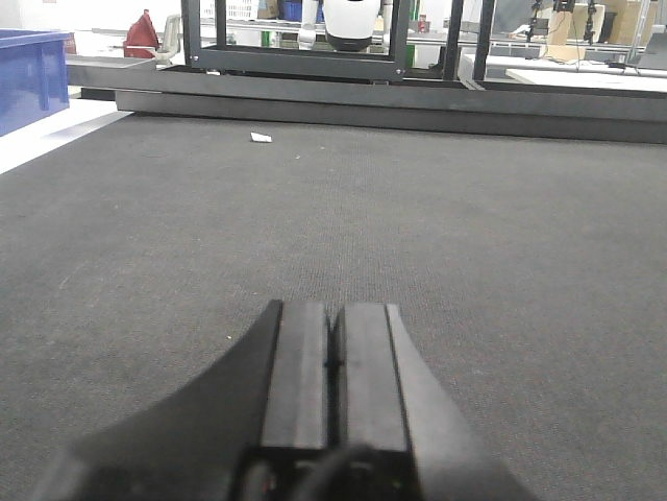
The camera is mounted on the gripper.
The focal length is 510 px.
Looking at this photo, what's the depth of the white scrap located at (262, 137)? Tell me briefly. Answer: Roughly 33.2 in.
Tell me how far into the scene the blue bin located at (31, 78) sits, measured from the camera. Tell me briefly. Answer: The camera is 35.0 in from the blue bin located at (31, 78).
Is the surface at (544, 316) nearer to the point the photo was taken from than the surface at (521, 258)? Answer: yes
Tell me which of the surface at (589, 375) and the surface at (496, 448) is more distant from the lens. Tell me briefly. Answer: I'd go with the surface at (589, 375).
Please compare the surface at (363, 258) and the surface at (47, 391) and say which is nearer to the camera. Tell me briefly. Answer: Should be the surface at (47, 391).
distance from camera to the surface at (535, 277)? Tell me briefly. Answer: Maybe 17.9 in.
